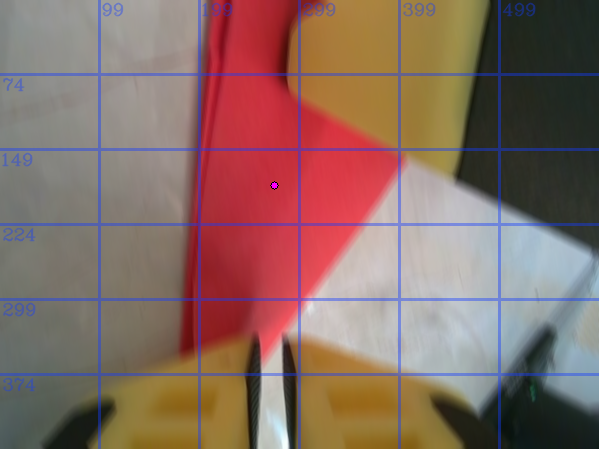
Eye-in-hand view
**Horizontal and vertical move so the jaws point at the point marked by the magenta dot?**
0cm to the right; 4cm up

